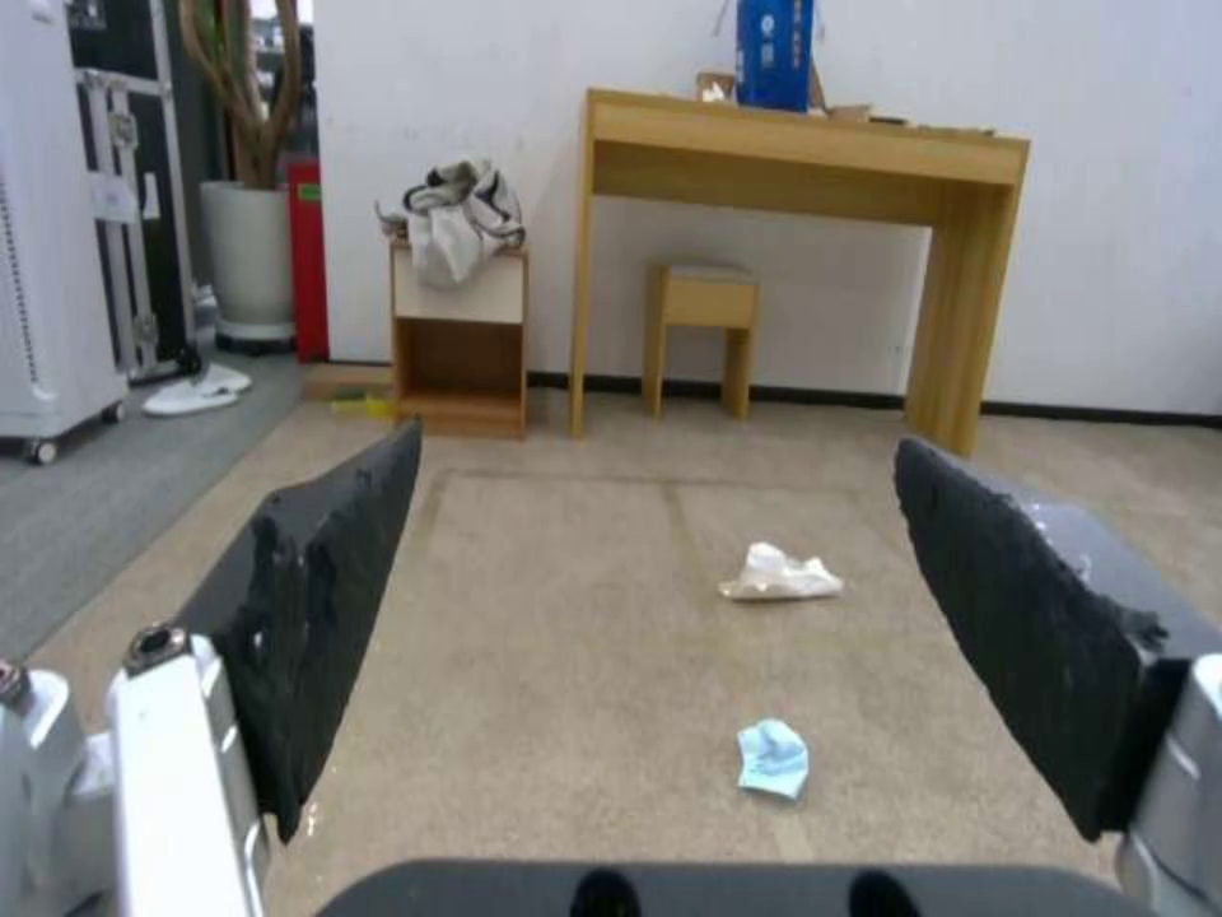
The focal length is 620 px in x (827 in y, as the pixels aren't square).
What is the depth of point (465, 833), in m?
0.795
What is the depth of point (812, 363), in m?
2.487
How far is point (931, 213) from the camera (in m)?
2.281
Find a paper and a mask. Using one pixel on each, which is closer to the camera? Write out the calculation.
Paper: pixel (779, 573), depth ≈ 126.8 cm
Mask: pixel (774, 757), depth ≈ 90.6 cm
Comparison: 90.6 < 126.8
Closer: mask
